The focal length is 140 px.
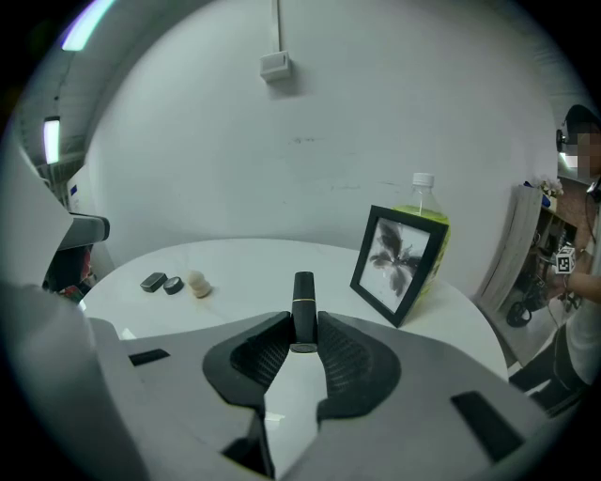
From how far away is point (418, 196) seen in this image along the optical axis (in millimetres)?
173

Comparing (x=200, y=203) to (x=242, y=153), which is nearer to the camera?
(x=242, y=153)

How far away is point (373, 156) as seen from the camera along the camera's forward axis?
373 mm

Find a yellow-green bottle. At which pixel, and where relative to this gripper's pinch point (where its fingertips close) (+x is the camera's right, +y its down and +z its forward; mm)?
(421, 202), offset (179, -112, 65)

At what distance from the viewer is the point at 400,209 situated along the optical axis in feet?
0.60

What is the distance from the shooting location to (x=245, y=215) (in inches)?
20.28

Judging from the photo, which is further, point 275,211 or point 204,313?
point 275,211

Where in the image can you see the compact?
(153, 282)

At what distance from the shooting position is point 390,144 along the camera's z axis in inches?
13.67

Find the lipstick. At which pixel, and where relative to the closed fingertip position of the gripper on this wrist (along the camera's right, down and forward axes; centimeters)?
(303, 302), offset (0.6, 0.3, 1.9)

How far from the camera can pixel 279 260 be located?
1.247 ft

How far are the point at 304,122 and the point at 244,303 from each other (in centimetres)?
51.0

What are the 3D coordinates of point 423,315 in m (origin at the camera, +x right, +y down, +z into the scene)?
(0.198, 0.122, 0.182)

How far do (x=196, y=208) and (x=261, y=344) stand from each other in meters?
0.69

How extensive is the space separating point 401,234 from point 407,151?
1.227ft

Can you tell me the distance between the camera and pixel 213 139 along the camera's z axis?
0.41m

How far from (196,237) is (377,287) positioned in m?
0.76

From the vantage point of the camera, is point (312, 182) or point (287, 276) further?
point (312, 182)

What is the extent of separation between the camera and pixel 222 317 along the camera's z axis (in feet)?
0.70

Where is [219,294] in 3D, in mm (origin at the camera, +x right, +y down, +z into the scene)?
(-180, 110, 265)
